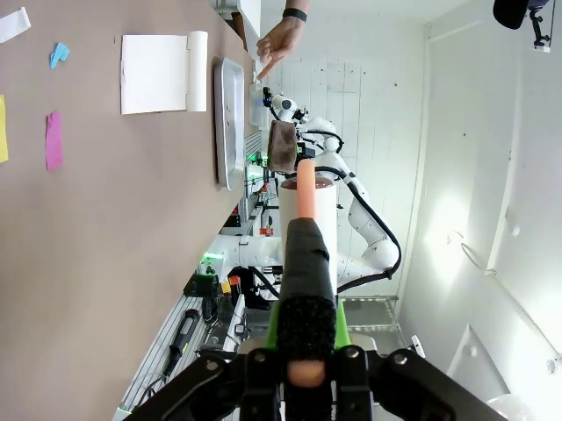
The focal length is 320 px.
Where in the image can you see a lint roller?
(307,215)

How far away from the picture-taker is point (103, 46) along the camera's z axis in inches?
11.06

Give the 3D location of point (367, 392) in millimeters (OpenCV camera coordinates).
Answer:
(24, 49, 77)

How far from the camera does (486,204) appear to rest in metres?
2.311

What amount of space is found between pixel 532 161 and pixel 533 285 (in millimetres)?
846

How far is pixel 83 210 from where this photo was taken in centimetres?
28.4

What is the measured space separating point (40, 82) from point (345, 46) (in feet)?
12.739

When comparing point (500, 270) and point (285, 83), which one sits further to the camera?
point (285, 83)

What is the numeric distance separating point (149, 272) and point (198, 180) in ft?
0.920

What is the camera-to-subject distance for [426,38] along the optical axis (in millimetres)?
3238

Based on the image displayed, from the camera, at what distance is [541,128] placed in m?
1.548

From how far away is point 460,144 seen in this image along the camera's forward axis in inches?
108.31

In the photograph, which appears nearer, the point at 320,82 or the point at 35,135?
the point at 35,135

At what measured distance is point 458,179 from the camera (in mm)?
2825

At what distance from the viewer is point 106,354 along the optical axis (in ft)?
1.021

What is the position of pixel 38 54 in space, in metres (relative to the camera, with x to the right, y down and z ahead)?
(-0.205, -0.136, 0.187)

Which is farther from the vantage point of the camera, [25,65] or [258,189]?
[258,189]

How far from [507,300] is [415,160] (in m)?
2.339
